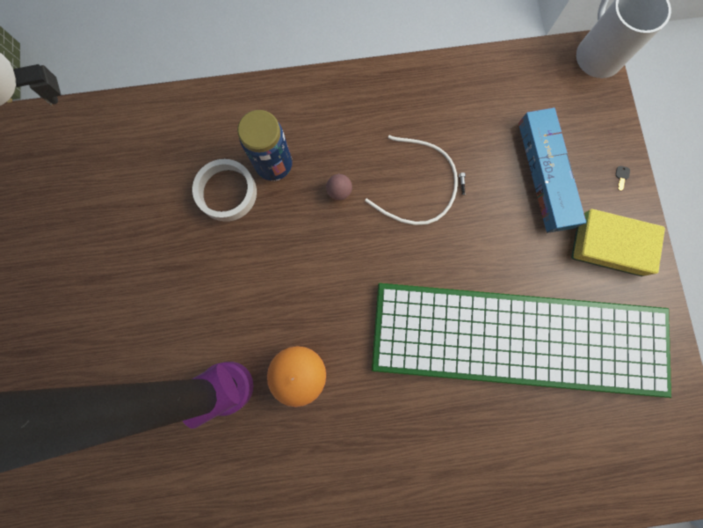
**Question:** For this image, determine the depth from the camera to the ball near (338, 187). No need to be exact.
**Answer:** 652 mm

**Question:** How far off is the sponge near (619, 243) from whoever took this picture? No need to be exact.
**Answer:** 643 mm

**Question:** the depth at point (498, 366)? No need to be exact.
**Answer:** 632 mm

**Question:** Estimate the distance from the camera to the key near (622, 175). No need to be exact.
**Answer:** 694 mm

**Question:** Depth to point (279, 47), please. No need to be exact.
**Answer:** 1720 mm

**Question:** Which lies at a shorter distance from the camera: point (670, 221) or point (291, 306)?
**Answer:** point (291, 306)

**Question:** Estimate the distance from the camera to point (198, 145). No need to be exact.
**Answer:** 704 mm

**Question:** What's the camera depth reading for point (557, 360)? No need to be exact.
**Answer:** 634 mm

